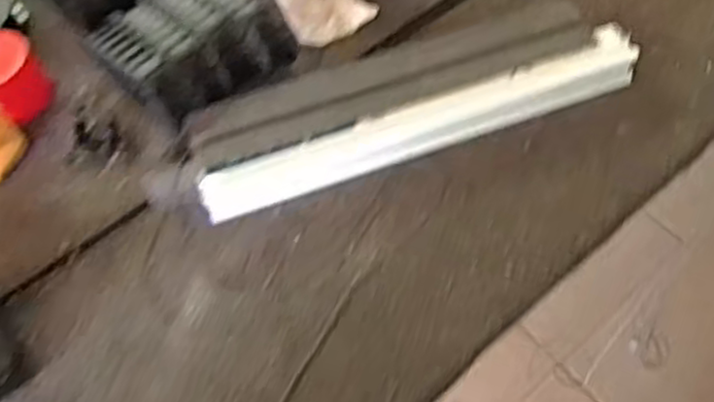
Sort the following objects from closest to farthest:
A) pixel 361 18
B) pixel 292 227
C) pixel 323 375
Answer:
pixel 323 375 < pixel 292 227 < pixel 361 18

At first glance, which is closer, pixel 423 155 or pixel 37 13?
pixel 423 155

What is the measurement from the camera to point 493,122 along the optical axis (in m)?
0.653

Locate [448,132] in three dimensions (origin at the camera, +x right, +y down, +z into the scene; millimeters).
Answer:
(79, -59, 648)

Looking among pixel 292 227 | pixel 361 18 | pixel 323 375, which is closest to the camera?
pixel 323 375

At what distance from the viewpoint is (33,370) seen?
60.8 cm

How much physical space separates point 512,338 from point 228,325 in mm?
1221

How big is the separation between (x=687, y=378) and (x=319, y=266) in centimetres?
136.1

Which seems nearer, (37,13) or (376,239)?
(376,239)

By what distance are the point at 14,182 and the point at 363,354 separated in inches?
13.30

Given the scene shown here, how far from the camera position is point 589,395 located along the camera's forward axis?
1.643 meters

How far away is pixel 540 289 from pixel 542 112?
0.165 meters

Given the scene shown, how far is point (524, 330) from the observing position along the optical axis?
172.1 centimetres

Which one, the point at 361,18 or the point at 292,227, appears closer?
the point at 292,227

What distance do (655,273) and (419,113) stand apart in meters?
1.282

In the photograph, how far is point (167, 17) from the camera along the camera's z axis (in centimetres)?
68.9

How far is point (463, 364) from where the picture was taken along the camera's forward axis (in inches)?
22.31

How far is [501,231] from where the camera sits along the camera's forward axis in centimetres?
61.0

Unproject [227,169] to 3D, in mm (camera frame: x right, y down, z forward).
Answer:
(-102, -27, 628)

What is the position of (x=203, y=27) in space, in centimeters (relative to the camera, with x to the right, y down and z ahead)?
(-13.1, -15.0, 66.2)

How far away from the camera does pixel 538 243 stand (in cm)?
60.4

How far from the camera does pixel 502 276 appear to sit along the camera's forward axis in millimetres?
591

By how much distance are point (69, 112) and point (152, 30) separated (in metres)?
0.105
